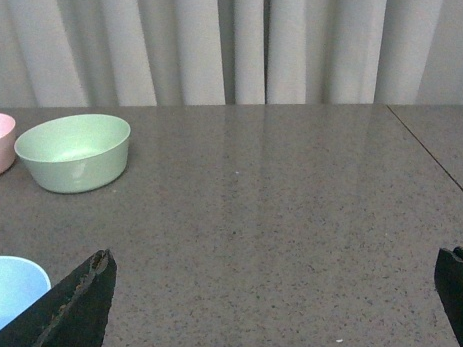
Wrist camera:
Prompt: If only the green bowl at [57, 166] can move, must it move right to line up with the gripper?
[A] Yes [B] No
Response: [A]

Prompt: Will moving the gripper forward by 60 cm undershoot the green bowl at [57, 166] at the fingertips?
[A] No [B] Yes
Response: [A]

